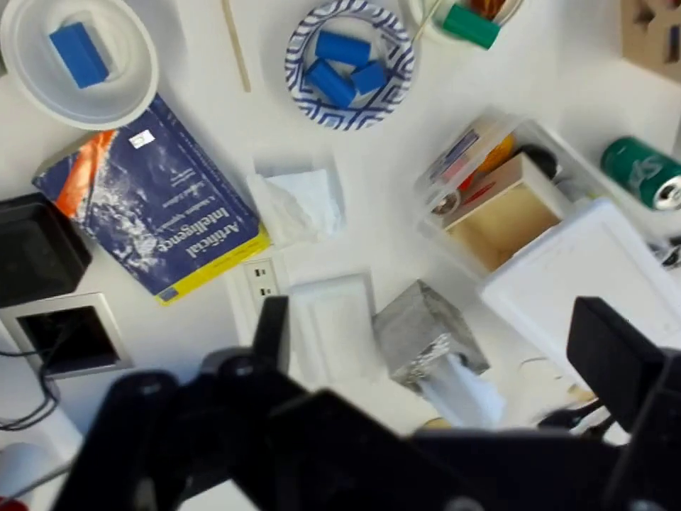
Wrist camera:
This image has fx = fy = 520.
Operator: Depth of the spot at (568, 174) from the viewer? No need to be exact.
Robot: 72 centimetres
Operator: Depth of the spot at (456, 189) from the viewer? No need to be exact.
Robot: 71 centimetres
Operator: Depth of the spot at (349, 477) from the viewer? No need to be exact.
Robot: 8 centimetres
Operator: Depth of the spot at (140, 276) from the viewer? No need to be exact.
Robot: 72 centimetres
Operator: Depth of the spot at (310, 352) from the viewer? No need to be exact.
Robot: 89 centimetres
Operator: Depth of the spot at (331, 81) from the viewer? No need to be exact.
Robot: 63 centimetres
